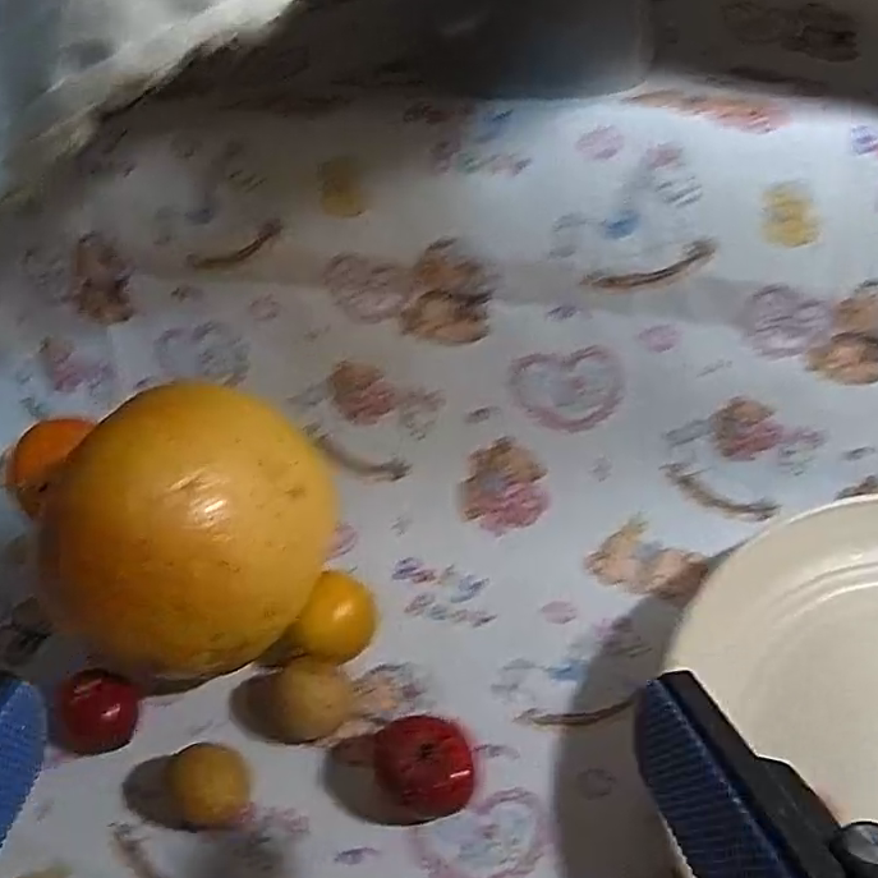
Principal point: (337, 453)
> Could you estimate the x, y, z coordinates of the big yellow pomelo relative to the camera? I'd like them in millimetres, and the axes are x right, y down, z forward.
(-37, 16, 190)
